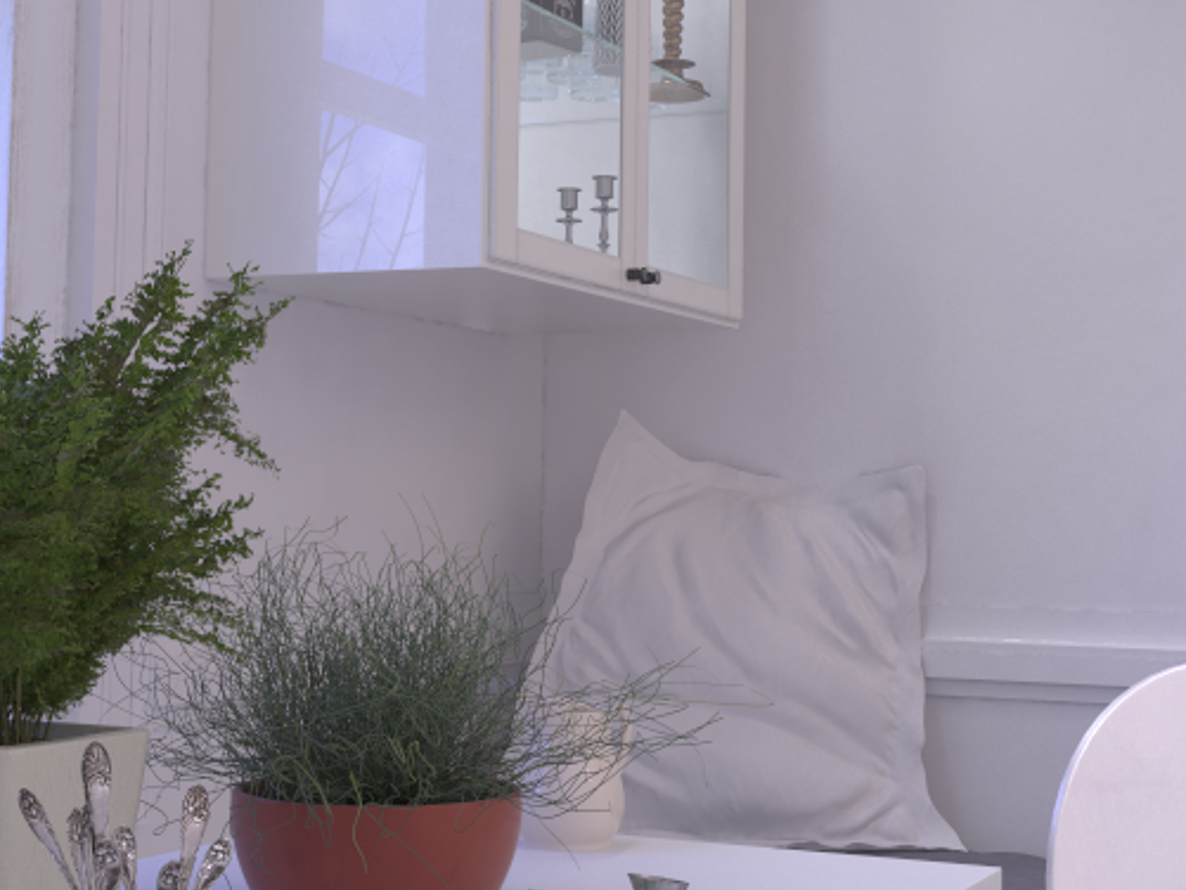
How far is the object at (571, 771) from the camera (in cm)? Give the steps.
Endpoints: (596, 685), (581, 850)
Actual size ≈ 16.9 cm
Apparent size = sqrt((596 - 581)^2 + (850 - 685)^2) = 166 px
Focal length ≈ 2100 px
Distance from the camera = focal length * actual size / apparent size = 2100 * 16.9 / 166 = 213.8 cm
